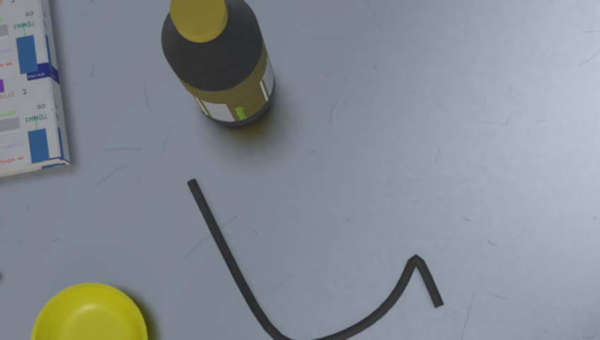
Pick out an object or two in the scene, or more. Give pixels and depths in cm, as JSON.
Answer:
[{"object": "bottle", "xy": [219, 58], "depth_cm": 54.9}]

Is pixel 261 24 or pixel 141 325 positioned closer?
pixel 141 325

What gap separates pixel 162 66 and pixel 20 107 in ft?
0.332

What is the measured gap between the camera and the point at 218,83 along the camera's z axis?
1.852 ft

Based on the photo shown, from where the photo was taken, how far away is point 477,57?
26.50 inches

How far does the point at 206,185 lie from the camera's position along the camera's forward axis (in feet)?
2.192

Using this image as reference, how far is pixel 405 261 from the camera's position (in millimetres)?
652

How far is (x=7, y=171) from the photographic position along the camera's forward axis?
2.214 ft

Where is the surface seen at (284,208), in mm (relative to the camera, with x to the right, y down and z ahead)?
(-10, 26, 662)

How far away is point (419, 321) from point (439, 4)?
221 millimetres

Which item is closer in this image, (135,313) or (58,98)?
(135,313)

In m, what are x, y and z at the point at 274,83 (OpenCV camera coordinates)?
(-0.018, -0.060, 0.676)

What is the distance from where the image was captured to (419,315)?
64.5 cm

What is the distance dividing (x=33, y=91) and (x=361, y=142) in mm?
228

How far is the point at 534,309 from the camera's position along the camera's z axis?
64.1 cm

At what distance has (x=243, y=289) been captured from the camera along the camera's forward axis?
2.126ft

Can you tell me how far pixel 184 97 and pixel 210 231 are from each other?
0.097 meters
